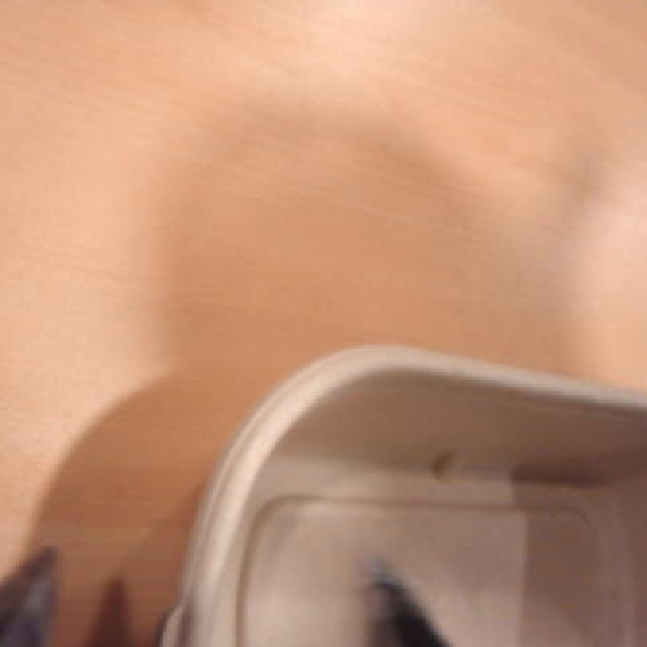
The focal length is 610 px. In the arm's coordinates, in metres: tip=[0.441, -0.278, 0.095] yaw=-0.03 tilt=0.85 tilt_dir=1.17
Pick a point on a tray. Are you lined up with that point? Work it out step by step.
Tray: at (418, 541)
Spot straight below the gripper: (135, 541)
Offset right in the picture ≈ 0.075 m
Offset up in the picture ≈ 0.000 m
Picture right, in the arm's axes = (cos(yaw), sin(yaw)) = (cos(-0.03), sin(-0.03)) = (1.000, -0.030)
Picture up, in the arm's axes = (-sin(yaw), cos(yaw)) = (0.030, 1.000)
Move = offset right × picture right + offset up × picture up = 0.075 × (1.000, -0.030) + 0.000 × (0.030, 1.000) = (0.075, -0.002) m
Goal = tip + move = (0.441, -0.278) + (0.075, -0.002) = (0.516, -0.280) m
Distance to move = √(0.075² + (-0.002)²) = 0.075 m
Lined up (within 0.02 m)? 0.075 ≥ 0.02, so no
